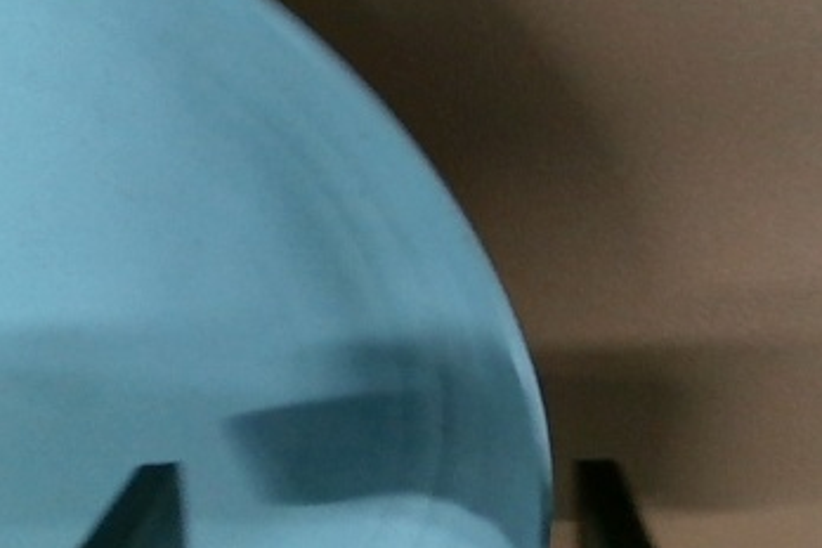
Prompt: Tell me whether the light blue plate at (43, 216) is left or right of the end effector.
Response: left

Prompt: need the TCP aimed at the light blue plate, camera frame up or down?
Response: up

